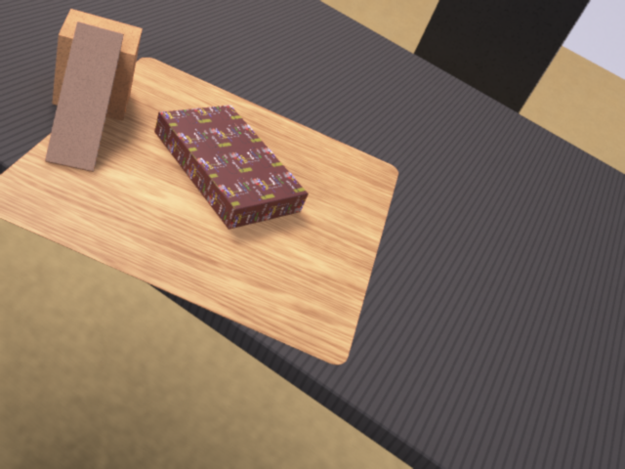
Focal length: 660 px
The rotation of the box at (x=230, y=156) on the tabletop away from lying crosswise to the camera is 53 deg.
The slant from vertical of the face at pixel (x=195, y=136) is 90 deg.
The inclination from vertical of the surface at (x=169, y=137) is 0 deg.
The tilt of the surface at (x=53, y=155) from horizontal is 41 deg.
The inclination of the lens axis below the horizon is 39 deg.
